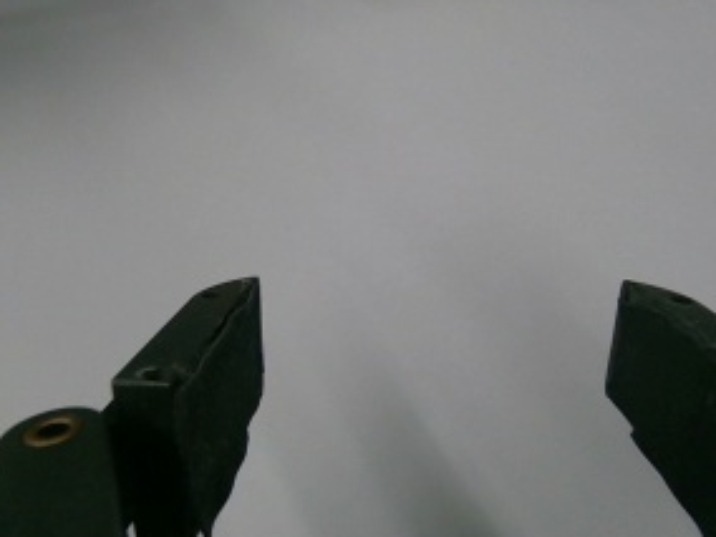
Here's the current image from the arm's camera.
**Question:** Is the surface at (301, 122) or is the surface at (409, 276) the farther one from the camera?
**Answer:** The surface at (301, 122), by depth.

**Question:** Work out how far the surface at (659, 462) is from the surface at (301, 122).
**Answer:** 0.217 m or so.

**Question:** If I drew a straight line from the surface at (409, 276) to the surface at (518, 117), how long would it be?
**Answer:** About 0.099 m, straight-line.

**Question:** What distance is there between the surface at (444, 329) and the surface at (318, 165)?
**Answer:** That's roughly 0.099 m.

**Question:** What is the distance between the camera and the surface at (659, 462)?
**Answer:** I'd estimate 0.082 m.

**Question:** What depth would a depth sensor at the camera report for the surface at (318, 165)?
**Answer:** 0.240 m from the camera.

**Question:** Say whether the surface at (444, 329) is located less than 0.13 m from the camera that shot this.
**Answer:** No

